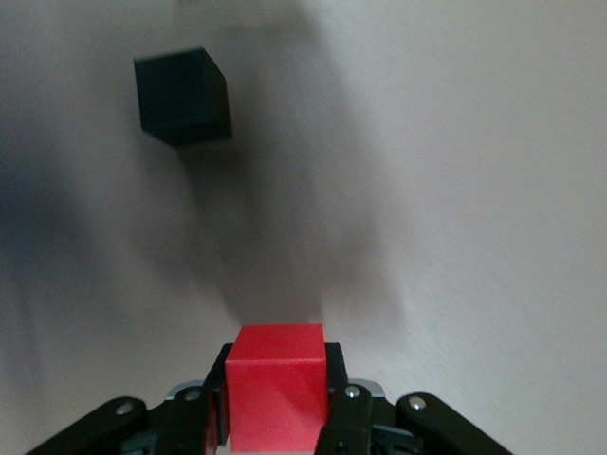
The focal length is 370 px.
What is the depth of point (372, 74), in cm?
19.0
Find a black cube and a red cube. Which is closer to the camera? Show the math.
Black cube: pixel (182, 89), depth ≈ 15.1 cm
Red cube: pixel (277, 362), depth ≈ 12.5 cm
Comparison: 12.5 < 15.1
Closer to the camera: red cube
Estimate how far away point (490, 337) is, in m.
0.181
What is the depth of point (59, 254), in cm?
20.3
